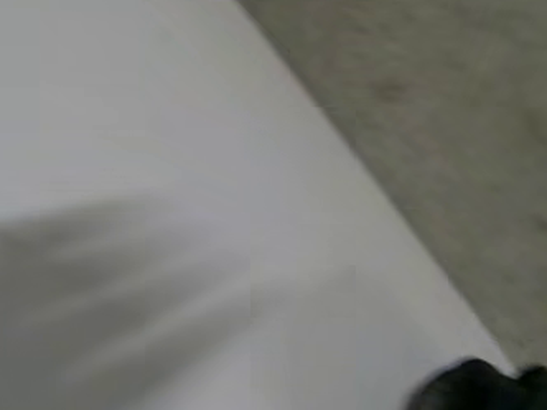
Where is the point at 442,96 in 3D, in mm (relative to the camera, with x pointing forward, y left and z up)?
(658, -170, 110)

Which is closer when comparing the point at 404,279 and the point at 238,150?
the point at 238,150

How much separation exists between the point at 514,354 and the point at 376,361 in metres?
0.309

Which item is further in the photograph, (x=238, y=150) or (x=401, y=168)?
(x=401, y=168)

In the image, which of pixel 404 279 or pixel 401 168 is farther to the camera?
pixel 401 168

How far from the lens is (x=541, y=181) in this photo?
2.082 ft

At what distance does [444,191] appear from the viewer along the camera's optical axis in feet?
2.203

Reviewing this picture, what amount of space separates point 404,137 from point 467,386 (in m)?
0.350

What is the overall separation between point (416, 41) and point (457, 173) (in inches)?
5.51

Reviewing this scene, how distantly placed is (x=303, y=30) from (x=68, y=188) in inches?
18.62

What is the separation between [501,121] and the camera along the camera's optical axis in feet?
2.098

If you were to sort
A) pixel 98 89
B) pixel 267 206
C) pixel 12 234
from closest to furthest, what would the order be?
pixel 12 234, pixel 98 89, pixel 267 206

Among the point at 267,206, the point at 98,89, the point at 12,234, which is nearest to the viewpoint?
the point at 12,234

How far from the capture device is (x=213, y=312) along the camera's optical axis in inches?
12.35

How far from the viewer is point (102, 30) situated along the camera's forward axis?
409 mm

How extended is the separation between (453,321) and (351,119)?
234 mm

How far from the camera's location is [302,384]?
1.102 feet

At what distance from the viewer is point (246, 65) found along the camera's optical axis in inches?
23.48

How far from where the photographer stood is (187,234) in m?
0.339

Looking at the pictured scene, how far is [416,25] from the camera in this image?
0.658 meters

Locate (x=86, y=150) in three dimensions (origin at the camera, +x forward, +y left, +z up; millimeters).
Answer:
(314, 92, 27)

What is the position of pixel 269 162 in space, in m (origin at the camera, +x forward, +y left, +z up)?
(0.486, 0.003, 0.032)

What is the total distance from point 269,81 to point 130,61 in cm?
22.9
